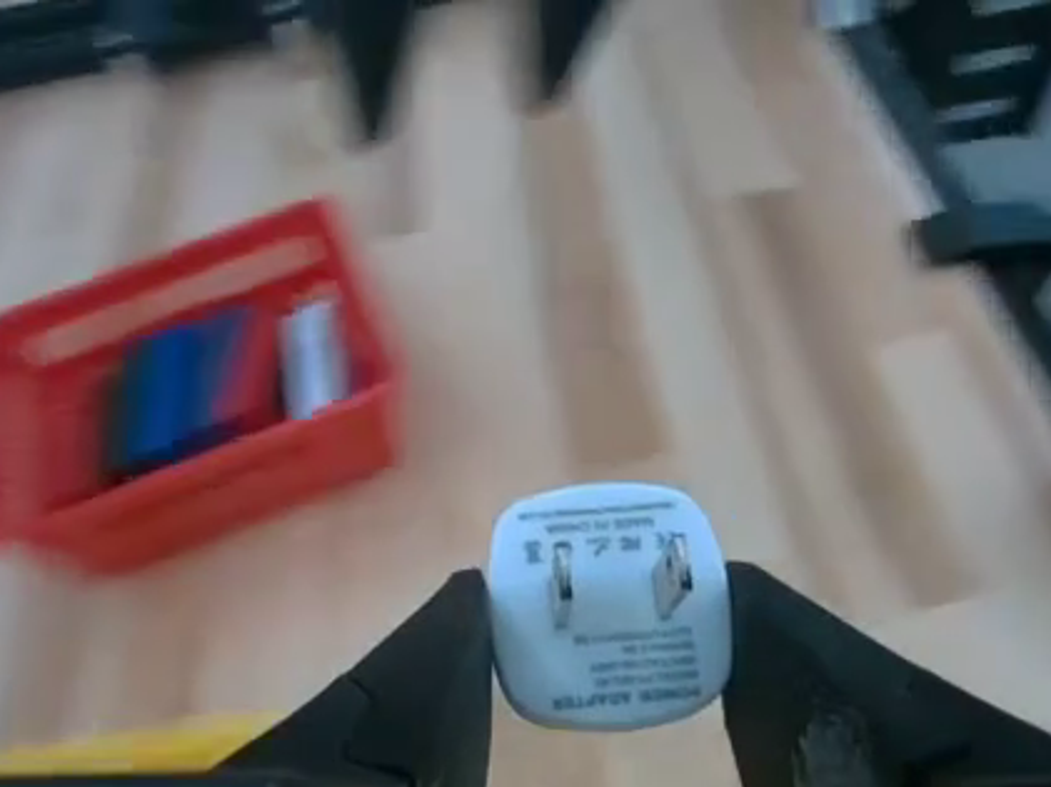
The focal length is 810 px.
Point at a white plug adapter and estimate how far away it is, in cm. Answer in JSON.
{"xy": [607, 608], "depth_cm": 9.7}
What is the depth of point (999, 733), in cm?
6.2
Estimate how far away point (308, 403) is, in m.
0.296
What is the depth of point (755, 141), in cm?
40.3
